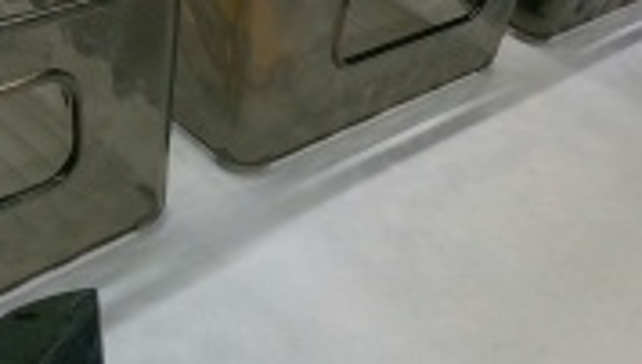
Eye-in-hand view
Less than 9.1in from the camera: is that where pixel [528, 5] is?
no
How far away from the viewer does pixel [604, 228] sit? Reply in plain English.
Roughly 10.7in.
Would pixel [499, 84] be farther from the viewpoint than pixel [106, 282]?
yes
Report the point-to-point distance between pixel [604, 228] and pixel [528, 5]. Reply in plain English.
Around 5.4in, point to point.
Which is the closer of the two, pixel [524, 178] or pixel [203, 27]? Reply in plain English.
Pixel [203, 27].
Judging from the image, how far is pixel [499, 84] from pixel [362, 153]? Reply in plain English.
About 3.6in.
